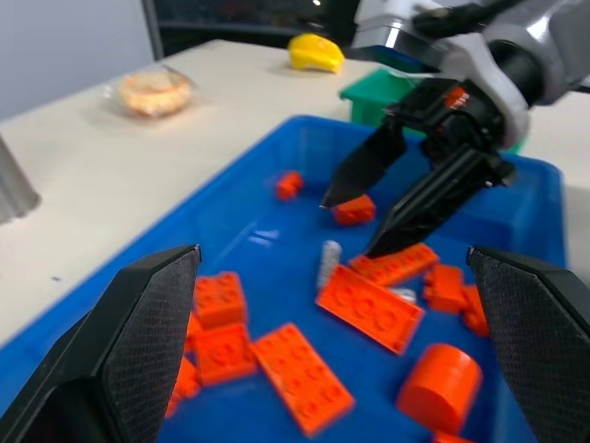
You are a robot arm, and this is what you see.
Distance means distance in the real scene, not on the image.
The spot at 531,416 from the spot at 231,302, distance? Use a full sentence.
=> The spot at 231,302 lies at a distance from the spot at 531,416 of about 188 mm.
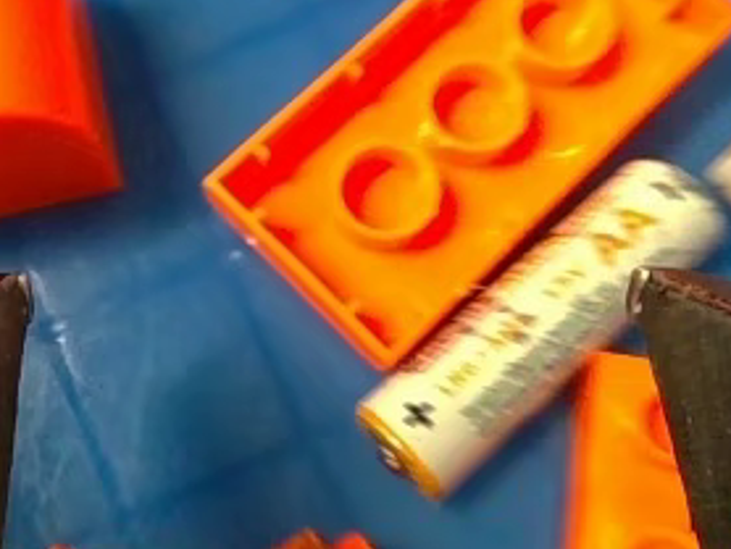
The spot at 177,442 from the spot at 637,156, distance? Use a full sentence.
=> The spot at 637,156 lies at a distance from the spot at 177,442 of about 68 mm.
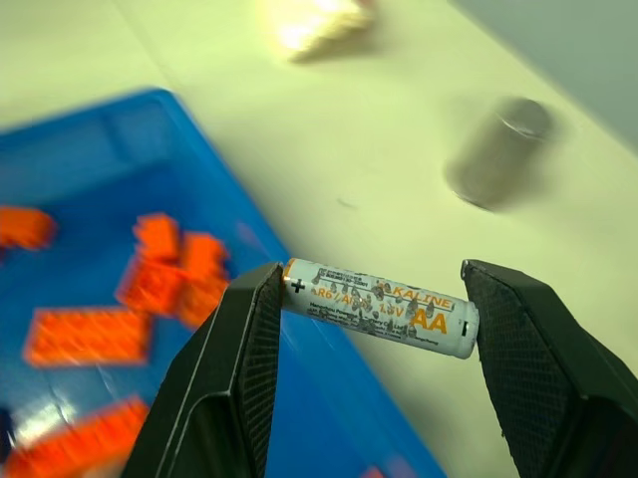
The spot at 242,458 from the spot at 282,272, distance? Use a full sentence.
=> The spot at 282,272 lies at a distance from the spot at 242,458 of about 46 mm.
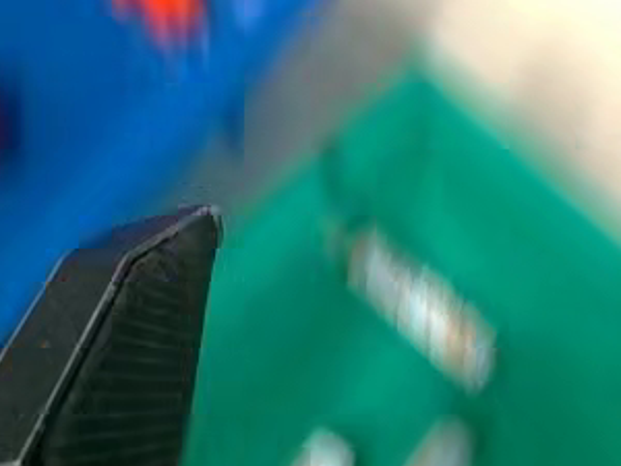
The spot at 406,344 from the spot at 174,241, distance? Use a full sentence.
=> The spot at 174,241 lies at a distance from the spot at 406,344 of about 154 mm.
